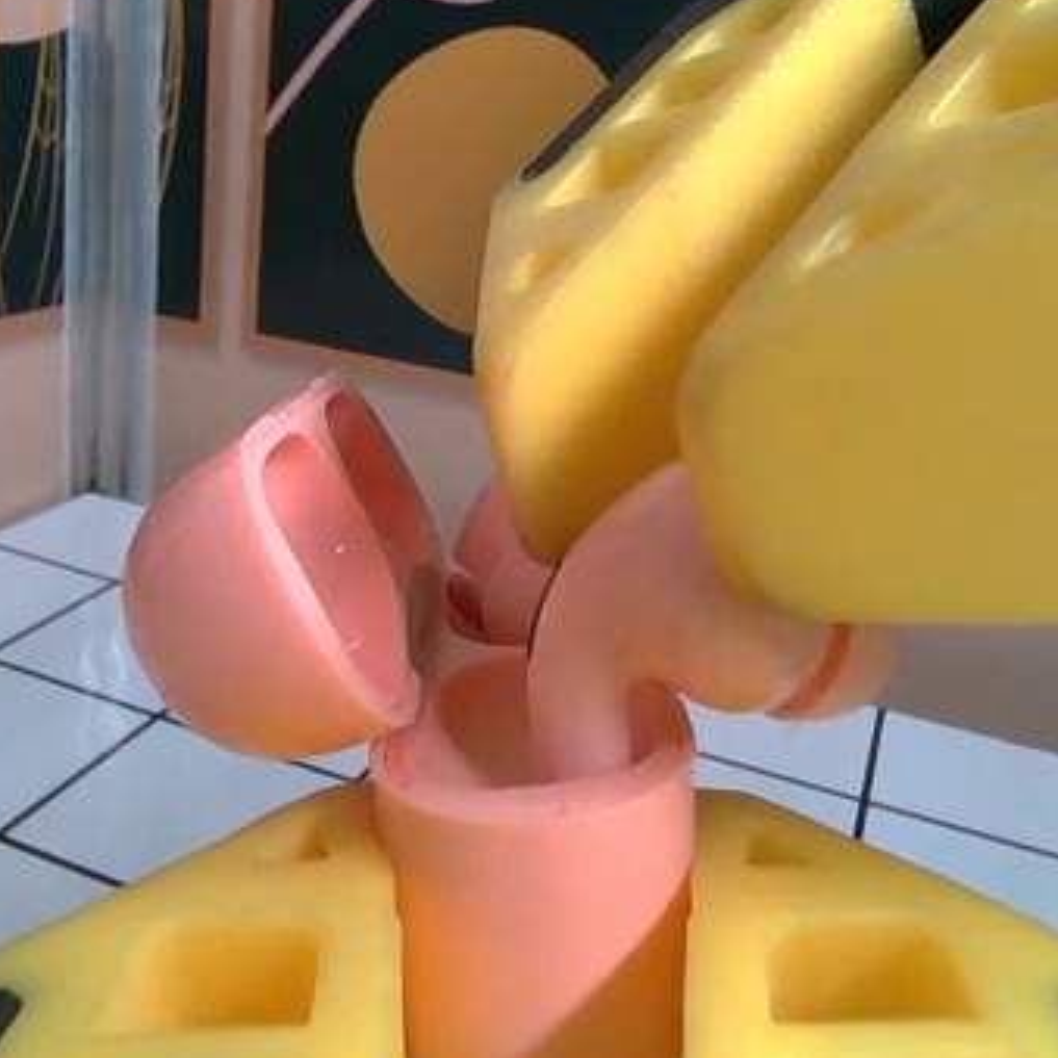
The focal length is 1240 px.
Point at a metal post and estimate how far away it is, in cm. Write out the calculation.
Pixel: (117, 92)
Edges: (65, 77), (159, 79)
Span in pixels = √((159 − 65)² + (79 − 77)²) = 94 px
Real span ≈ 5.8 cm
Depth = focal length × real span ÷ span in pixels = 1240 × 5.8 ÷ 94 = 76.5 cm
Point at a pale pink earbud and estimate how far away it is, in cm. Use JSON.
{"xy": [703, 594], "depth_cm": 7.1}
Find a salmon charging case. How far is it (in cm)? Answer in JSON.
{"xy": [532, 887], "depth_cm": 7.1}
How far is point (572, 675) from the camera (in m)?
0.077
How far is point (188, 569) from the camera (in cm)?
7.4
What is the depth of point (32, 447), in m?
0.800
